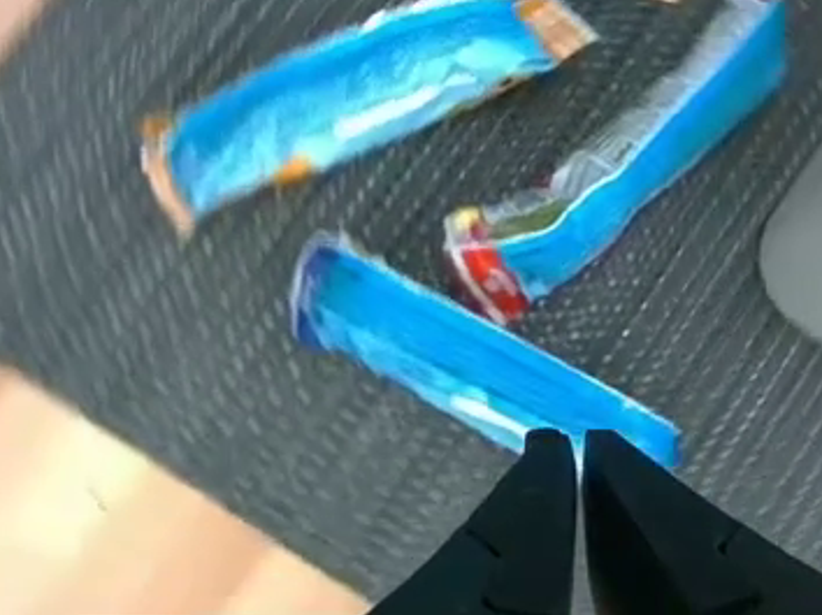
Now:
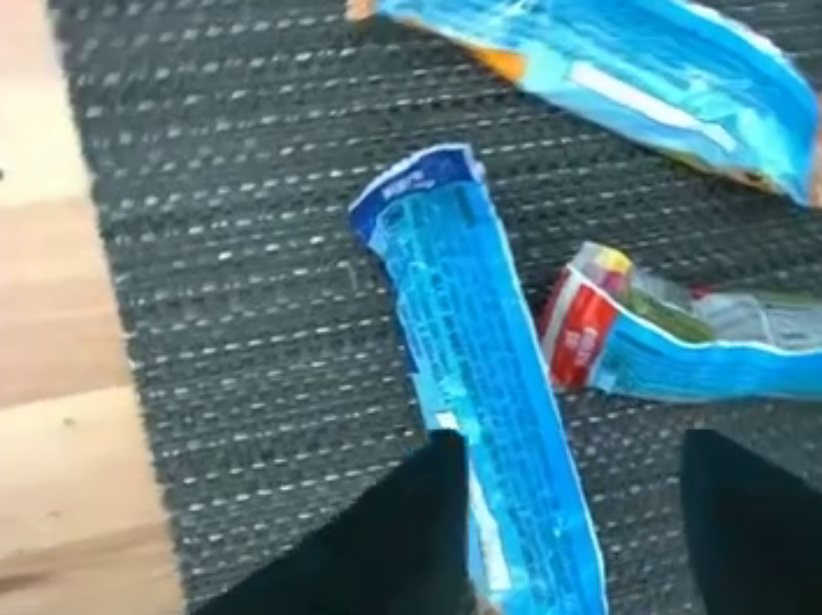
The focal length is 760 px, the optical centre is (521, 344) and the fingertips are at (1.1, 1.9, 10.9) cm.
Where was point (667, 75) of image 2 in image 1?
[391, 81]
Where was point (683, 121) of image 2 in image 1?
[431, 93]
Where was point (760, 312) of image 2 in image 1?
[590, 156]
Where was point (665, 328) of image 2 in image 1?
[533, 229]
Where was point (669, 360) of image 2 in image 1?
[552, 246]
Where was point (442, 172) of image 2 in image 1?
[321, 265]
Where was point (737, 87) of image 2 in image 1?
[436, 46]
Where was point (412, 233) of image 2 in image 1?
[336, 318]
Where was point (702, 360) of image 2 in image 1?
[570, 227]
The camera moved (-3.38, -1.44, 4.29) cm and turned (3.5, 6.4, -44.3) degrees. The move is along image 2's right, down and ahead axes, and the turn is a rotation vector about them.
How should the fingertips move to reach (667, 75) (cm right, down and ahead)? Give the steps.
Match in image 1: (391, 81)
Lens distortion: small
With the camera's turn undone = (391, 81) rotated by (-3.5, -6.4, 44.3) degrees = (518, 79)
Shift in x = 518 - 667 = -149 px
Pixels from centre = 518 - 521 = -3 px
Depth = (focal length * move right - pixels from centre * move ahead) / shift = (760 * (-3.38) - (-3) * 4.29) / (-149) = (-2568.8 - (-12.87)) / (-149) = -2555.93 / (-149) = 17.2 cm
Right of the camera = (x - centre x) * depth / focal length = (667 - 521) * 17.2 / 760 = 3.3 cm
Down from the camera = (y - centre y) * depth / focal length = (75 - 344) * 17.2 / 760 = -6.1 cm
From the fingertips = (right, down, depth) - fingertips = (3.3, -6.1, 17.2) - (1.1, 1.9, 10.9) = (2.2, -8.0, 6.3) cm
Between the fingers? no
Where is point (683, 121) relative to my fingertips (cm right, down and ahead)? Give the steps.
Match in image 1: (431, 93)
Lens distortion: small
With the camera's turn undone = (431, 93) rotated by (-3.5, -6.4, 44.3) degrees = (537, 116)
Shift in x = 537 - 683 = -146 px
Pixels from centre = 537 - 521 = 16 px
Depth = (focal length * move right - pixels from centre * move ahead) / shift = (760 * (-3.38) - 16 * 4.29) / (-146) = (-2568.8 - 68.64) / (-146) = -2637.44 / (-146) = 18.1 cm
Right of the camera = (x - centre x) * depth / focal length = (683 - 521) * 18.1 / 760 = 3.9 cm
Down from the camera = (y - centre y) * depth / focal length = (121 - 344) * 18.1 / 760 = -5.3 cm
From the fingertips = (right, down, depth) - fingertips = (3.9, -5.3, 18.1) - (1.1, 1.9, 10.9) = (2.8, -7.2, 7.2) cm
Between the fingers? no
